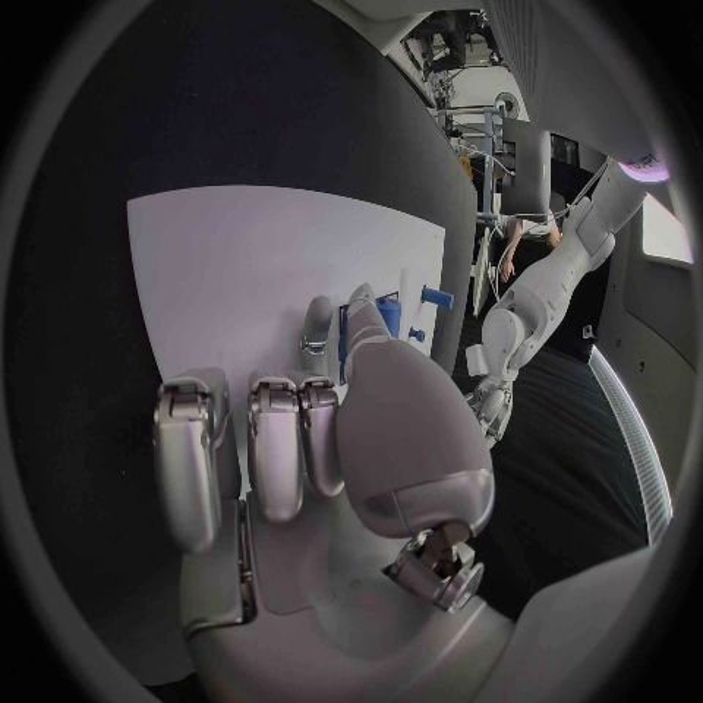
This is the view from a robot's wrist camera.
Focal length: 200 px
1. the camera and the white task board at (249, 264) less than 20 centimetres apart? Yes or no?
Yes.
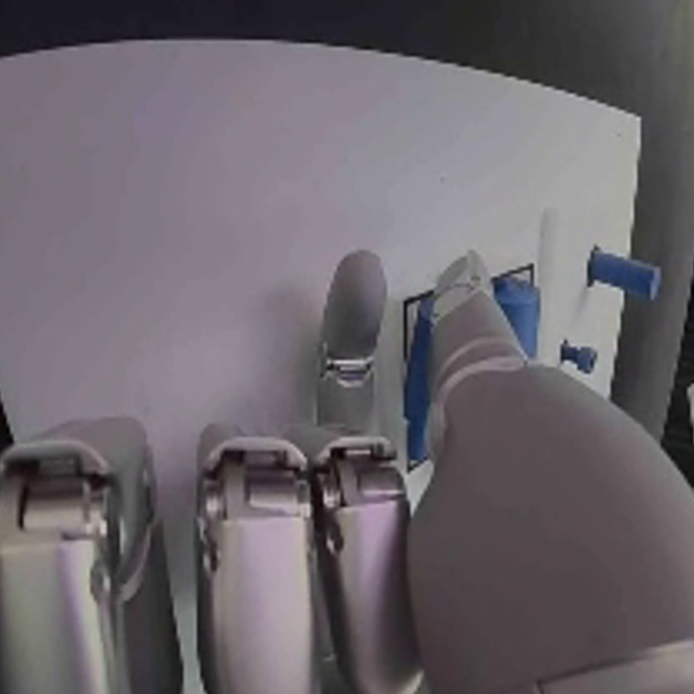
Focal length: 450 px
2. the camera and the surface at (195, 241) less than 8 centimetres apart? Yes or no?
No.
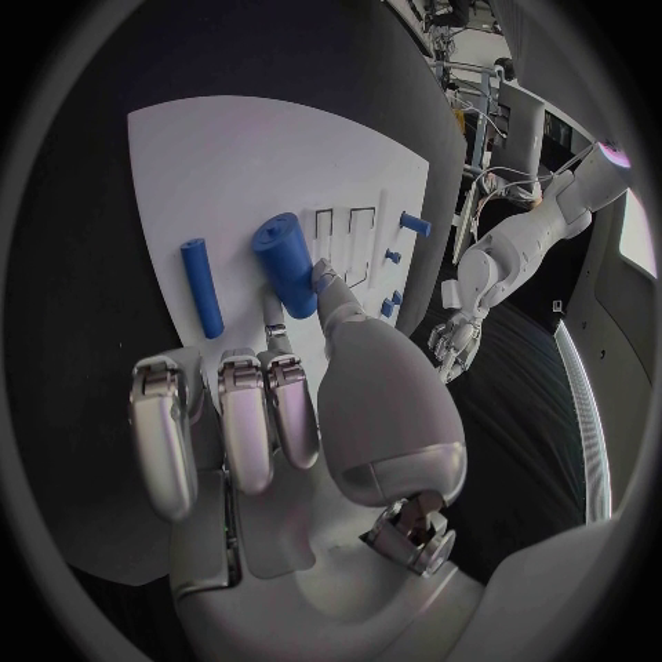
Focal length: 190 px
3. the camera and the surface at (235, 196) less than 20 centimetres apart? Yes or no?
Yes.
